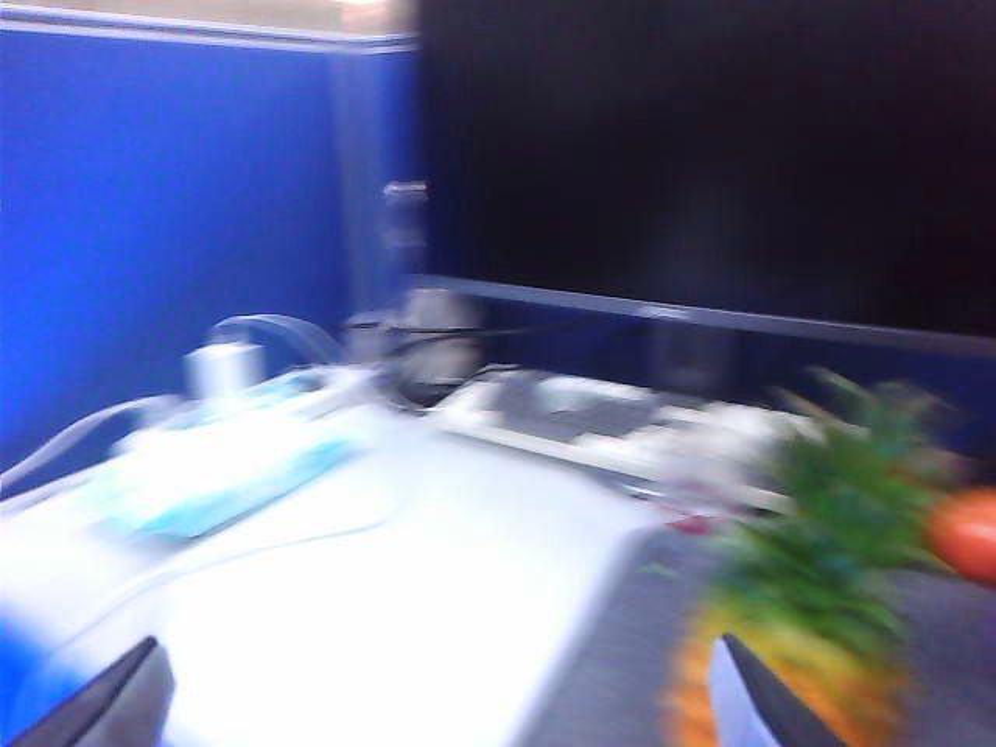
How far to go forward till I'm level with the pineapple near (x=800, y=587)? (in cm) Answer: 16.2 centimetres.
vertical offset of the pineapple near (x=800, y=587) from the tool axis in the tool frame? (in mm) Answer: 168 millimetres down.
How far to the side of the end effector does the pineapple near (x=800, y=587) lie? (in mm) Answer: 137 millimetres to the right.
